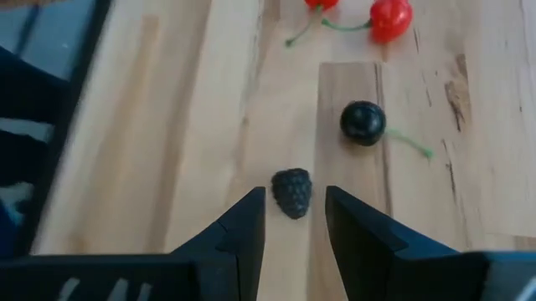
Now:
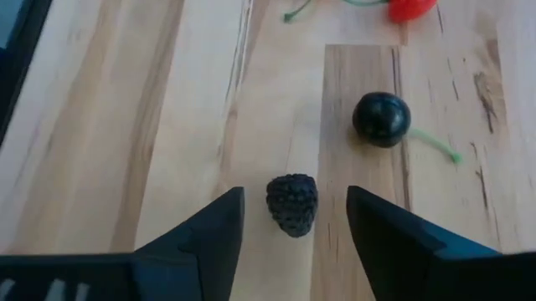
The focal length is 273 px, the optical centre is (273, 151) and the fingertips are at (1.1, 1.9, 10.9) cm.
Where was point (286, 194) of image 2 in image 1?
[286, 184]
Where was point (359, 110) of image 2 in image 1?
[344, 116]
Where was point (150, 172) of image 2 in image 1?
[180, 172]
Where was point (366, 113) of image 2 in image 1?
[349, 118]
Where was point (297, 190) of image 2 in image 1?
[294, 180]
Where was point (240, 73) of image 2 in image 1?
[250, 88]
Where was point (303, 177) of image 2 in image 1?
[299, 171]
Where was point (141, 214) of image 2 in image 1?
[173, 205]
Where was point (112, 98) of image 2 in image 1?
[149, 111]
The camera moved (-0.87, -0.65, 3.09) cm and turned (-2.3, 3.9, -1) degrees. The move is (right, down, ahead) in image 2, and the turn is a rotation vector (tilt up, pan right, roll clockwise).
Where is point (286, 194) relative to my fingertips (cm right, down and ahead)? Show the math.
In image 1: (286, 184)
Lens distortion: small
Without the rotation = (286, 184) rotated by (2.3, -3.9, 1) degrees = (267, 173)
Parallax in y = 173 − 194 = -21 px
Pixels from centre = 173 − 151 = 22 px
Depth = (focal length × move down − pixels from centre × move ahead) / parallax = (273 × (-0.65) − 22 × 3.09) / (-21) = (-177.45 − 67.98) / (-21) = -245.43 / (-21) = 11.7 cm
Right of the camera = (x − centre x) × depth / focal length = (286 − 273) × 11.7 / 273 = 0.6 cm
Down from the camera = (y − centre y) × depth / focal length = (194 − 151) × 11.7 / 273 = 1.8 cm
Offset = (right, down, depth) − fingertips = (0.6, 1.8, 11.7) − (1.1, 1.9, 10.9) = (-0.5, -0.1, 0.8) cm
Between the fingers? maybe
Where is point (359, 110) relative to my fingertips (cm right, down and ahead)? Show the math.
In image 1: (344, 116)
Lens distortion: small
Without the rotation = (344, 116) rotated by (2.3, -3.9, 1) degrees = (326, 106)
Parallax in x = 326 − 359 = -33 px
Pixels from centre = 326 − 273 = 53 px
Depth = (focal length × move right − pixels from centre × move ahead) / parallax = (273 × (-0.87) − 53 × 3.09) / (-33) = (-237.51 − 163.77) / (-33) = -401.28 / (-33) = 12.2 cm
Right of the camera = (x − centre x) × depth / focal length = (359 − 273) × 12.2 / 273 = 3.8 cm
Down from the camera = (y − centre y) × depth / focal length = (110 − 151) × 12.2 / 273 = -1.8 cm
Offset = (right, down, depth) − fingertips = (3.8, -1.8, 12.2) − (1.1, 1.9, 10.9) = (2.7, -3.7, 1.3) cm
Between the fingers? no
